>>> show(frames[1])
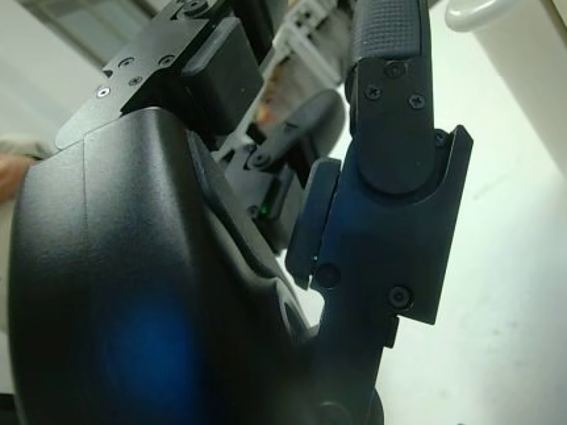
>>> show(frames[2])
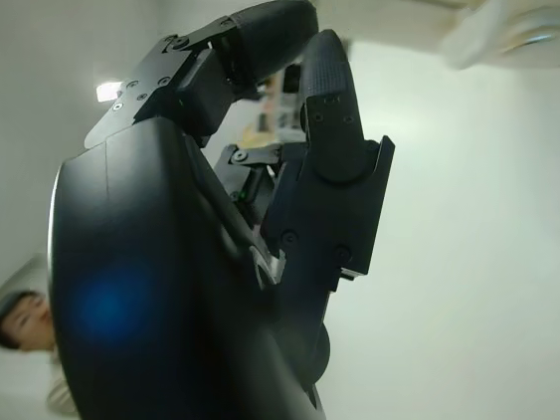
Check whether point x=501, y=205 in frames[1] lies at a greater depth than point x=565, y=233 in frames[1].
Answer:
yes
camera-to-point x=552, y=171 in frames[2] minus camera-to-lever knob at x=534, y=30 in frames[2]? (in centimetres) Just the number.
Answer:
5.5
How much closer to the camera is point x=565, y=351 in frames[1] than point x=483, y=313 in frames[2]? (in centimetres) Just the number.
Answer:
5.8
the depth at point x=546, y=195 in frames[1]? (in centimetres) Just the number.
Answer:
23.7
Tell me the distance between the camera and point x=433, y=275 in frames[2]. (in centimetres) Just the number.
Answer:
29.5
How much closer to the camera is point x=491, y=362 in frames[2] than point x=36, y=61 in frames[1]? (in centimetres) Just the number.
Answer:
206.7
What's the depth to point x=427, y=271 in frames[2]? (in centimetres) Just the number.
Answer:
30.4
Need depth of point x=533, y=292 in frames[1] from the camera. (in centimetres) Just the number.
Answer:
20.7
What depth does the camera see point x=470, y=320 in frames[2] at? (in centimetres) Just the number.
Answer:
24.7
